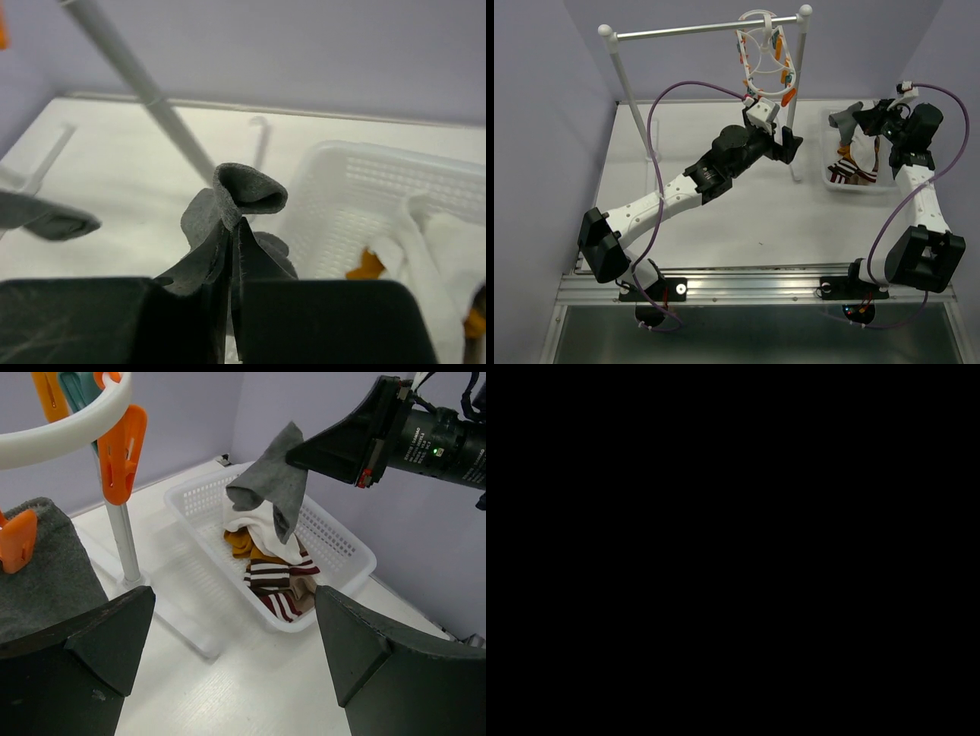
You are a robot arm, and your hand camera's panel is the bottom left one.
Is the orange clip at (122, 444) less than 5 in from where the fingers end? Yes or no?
yes
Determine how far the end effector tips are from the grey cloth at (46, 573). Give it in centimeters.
9.8
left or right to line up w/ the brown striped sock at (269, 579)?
right
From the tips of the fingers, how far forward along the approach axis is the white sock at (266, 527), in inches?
12.9
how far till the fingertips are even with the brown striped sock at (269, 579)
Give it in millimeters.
242
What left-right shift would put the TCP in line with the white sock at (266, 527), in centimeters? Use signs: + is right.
+4.8
